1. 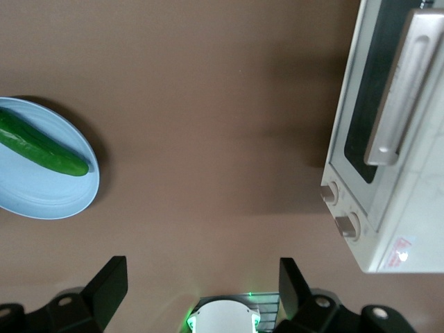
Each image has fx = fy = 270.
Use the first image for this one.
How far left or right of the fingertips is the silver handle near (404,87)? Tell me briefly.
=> Should be 0.161m right.
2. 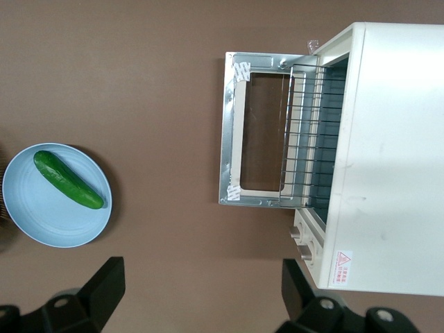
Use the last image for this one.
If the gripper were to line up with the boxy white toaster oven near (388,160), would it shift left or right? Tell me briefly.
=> Right!
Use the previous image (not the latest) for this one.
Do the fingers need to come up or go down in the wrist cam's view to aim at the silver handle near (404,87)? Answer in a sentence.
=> Camera frame says up.
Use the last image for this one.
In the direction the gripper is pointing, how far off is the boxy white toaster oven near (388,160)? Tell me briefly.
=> Around 0.192m forward.
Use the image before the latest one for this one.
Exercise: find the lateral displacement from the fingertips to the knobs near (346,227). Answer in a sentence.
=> My estimate is 0.166m right.
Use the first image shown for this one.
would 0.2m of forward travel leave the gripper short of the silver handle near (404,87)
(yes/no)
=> No
